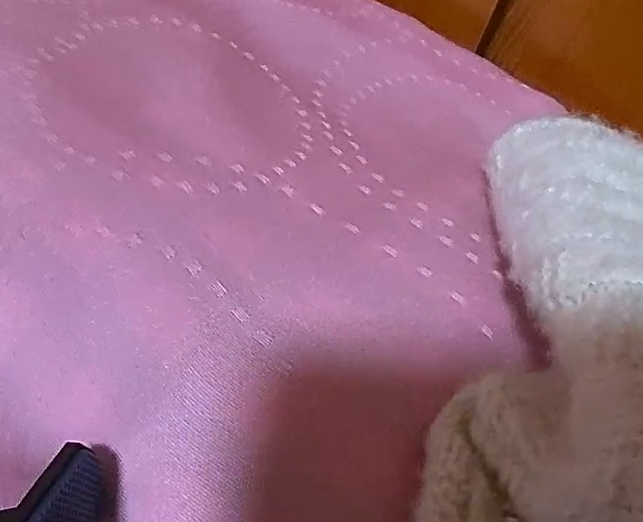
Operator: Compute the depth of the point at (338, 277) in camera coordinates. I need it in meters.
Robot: 0.147 meters.
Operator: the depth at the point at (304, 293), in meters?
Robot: 0.141 meters.
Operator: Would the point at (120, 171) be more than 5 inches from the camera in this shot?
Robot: Yes.
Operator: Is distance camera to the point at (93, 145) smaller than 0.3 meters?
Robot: Yes.
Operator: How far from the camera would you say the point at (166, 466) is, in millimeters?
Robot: 102 millimeters.
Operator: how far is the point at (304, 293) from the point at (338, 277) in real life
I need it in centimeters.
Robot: 1.1 centimeters.
